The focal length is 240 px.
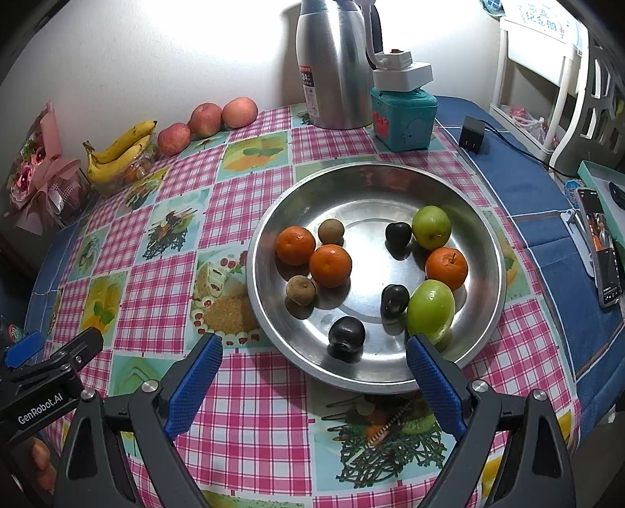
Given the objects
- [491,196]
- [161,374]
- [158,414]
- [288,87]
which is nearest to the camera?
[158,414]

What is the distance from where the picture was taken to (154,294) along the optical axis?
0.793 ft

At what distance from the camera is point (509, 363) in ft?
0.46

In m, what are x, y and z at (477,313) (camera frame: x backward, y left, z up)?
(-0.163, -0.137, -0.047)

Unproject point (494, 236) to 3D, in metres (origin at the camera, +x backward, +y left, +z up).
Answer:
(-0.179, -0.168, 0.019)

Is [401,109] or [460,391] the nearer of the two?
[460,391]

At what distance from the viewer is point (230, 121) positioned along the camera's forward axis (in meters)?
0.42

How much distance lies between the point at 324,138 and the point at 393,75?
0.507 ft

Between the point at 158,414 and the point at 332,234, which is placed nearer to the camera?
the point at 158,414

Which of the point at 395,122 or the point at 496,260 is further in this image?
the point at 395,122

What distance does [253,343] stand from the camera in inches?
7.70

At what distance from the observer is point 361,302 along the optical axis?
202 millimetres

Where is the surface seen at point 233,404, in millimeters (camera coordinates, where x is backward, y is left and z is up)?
(-163, 65, -122)

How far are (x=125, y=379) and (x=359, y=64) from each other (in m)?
0.51

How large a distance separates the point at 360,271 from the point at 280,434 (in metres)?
0.16

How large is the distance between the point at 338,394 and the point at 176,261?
0.23m

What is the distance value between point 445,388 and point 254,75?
1.852 feet

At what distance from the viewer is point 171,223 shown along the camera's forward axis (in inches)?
12.04

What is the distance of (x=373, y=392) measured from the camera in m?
0.13

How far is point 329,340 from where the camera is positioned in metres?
0.17

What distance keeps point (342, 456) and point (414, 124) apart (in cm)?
36.4

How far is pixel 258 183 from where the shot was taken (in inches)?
12.42

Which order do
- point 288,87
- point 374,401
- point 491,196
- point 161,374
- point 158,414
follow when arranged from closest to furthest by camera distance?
point 158,414
point 374,401
point 161,374
point 491,196
point 288,87
